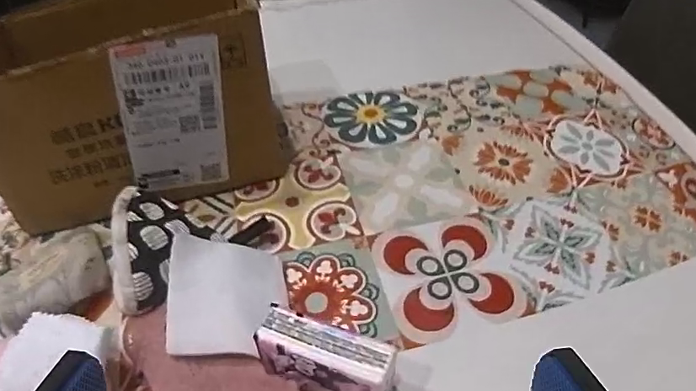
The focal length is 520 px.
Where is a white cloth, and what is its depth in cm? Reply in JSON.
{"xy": [218, 296], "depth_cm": 31.0}
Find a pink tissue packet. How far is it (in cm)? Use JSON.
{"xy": [328, 363], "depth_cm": 24.5}
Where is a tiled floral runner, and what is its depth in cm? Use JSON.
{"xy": [522, 195], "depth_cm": 39.3}
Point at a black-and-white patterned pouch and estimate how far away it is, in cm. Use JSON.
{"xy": [151, 245], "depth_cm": 31.7}
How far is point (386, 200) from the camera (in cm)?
40.0
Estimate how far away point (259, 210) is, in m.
0.40
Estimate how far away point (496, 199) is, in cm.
39.2
